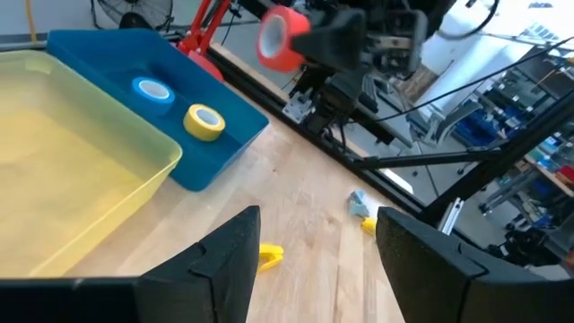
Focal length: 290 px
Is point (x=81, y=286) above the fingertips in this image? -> no
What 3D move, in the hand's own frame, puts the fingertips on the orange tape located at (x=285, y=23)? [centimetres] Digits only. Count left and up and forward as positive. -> [1.5, 8.8, 21.5]
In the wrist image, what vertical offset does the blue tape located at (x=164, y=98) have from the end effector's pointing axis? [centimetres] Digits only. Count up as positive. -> 0.1
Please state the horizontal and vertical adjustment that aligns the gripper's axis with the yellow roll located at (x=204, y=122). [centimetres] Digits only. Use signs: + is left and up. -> [14.4, -3.7]
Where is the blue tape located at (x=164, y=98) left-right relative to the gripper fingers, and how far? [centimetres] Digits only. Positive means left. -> 19.8
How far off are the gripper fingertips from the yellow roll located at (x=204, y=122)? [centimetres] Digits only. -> 37.9
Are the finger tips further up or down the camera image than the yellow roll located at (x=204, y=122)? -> down
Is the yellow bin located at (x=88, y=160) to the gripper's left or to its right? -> left
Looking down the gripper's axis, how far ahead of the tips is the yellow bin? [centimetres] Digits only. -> 20.5
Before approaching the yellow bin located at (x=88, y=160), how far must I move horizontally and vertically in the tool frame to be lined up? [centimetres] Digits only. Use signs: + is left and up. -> [23.4, -4.9]
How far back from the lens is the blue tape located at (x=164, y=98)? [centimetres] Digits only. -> 43.3
